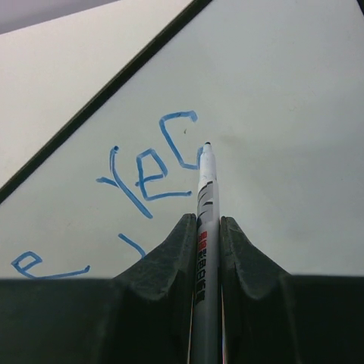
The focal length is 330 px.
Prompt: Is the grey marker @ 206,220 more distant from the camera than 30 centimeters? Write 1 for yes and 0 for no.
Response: 0

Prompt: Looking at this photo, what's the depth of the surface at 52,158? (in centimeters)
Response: Maybe 19.0 centimeters.

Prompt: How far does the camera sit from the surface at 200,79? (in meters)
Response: Roughly 0.173 meters.

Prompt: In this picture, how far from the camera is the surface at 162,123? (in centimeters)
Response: Somewhere near 18.4 centimeters.

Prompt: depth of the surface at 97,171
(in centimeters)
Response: It's roughly 19.6 centimeters from the lens.

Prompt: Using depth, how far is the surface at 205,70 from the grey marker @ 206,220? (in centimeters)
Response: They're about 8.4 centimeters apart.

